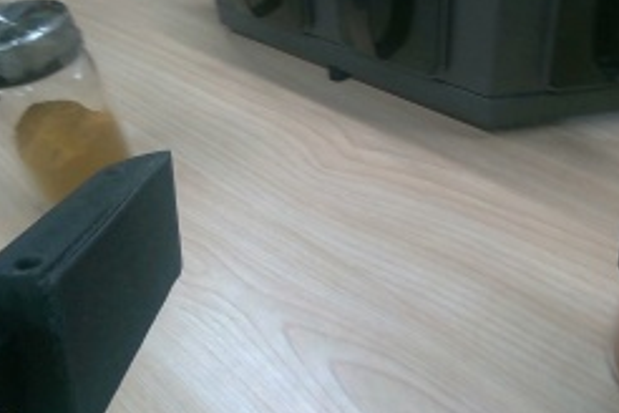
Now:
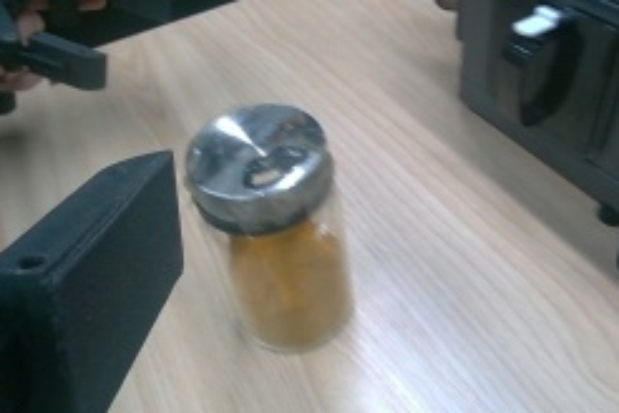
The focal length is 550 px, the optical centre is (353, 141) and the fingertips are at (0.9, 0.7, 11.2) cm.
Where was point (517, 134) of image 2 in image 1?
[264, 37]
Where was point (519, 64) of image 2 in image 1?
out of view
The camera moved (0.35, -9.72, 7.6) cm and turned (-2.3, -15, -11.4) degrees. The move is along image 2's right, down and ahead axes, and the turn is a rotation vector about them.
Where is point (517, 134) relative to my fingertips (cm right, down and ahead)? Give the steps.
Match in image 1: (264, 37)
Lens distortion: small
With the camera's turn undone = (264, 37) rotated by (2.3, 15, 11.4) degrees = (433, 13)
Parallax in y = 13 - 134 = -121 px
Pixels from centre = 13 - 141 = -128 px
Depth = (focal length * move down - pixels from centre * move ahead) / parallax = (550 * (-9.72) - (-128) * 7.6) / (-121) = (-5346 - (-972.8)) / (-121) = -4373.2 / (-121) = 36.1 cm
Right of the camera = (x - centre x) * depth / focal length = (517 - 353) * 36.1 / 550 = 10.8 cm
Down from the camera = (y - centre y) * depth / focal length = (134 - 141) * 36.1 / 550 = -0.5 cm
Offset = (right, down, depth) - fingertips = (10.8, -0.5, 36.1) - (0.9, 0.7, 11.2) = (9.9, -1.2, 24.9) cm
Between the fingers? no
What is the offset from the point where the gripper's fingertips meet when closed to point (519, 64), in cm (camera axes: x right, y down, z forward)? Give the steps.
Match in image 1: out of view, so can't triangulate
Depth ~ 25.7 cm
Right of the camera = (x - centre x) * depth / focal length = (519 - 353) * 25.7 / 550 = 7.8 cm
Down from the camera = (y - centre y) * depth / focal length = (64 - 141) * 25.7 / 550 = -3.6 cm
Offset = (right, down, depth) - fingertips = (7.8, -3.6, 25.7) - (0.9, 0.7, 11.2) = (6.9, -4.3, 14.5) cm
Between the fingers? no
